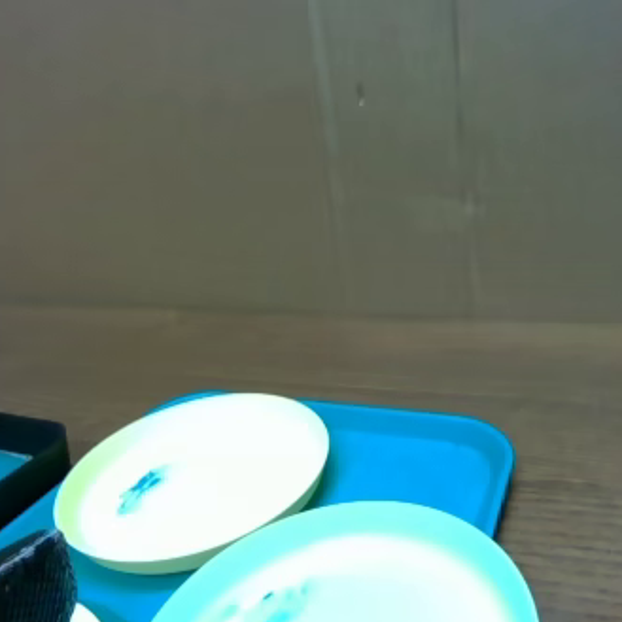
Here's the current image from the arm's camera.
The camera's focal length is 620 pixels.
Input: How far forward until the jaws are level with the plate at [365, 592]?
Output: Roughly 16.1 cm.
